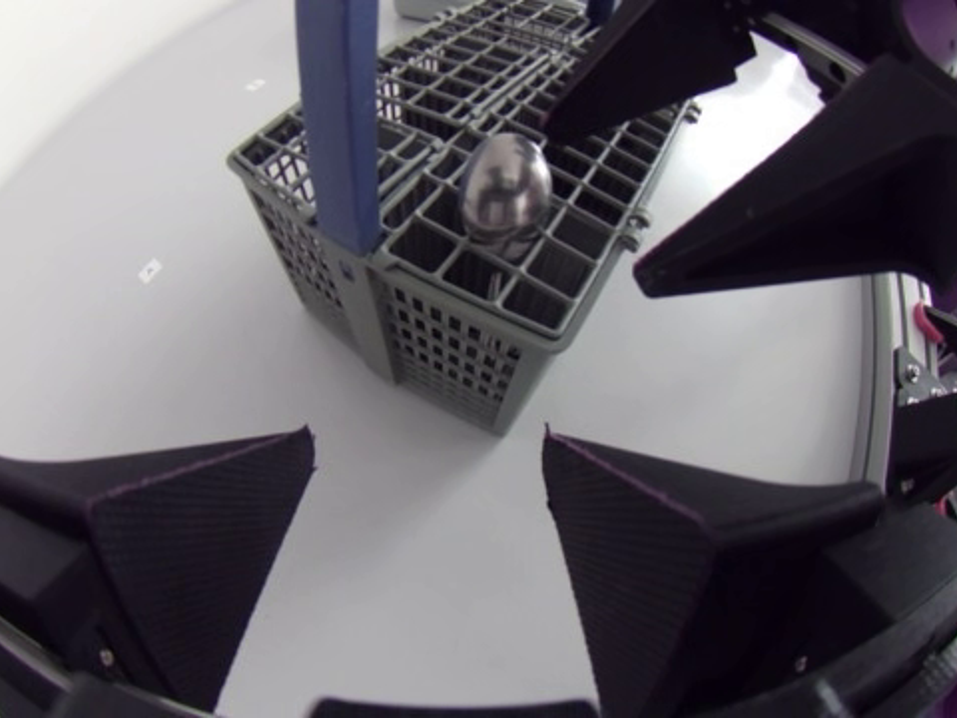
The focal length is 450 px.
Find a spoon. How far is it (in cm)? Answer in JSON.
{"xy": [507, 184], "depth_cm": 12.0}
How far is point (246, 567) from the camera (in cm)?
7.2
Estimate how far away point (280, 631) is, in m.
0.176
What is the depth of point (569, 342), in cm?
12.4
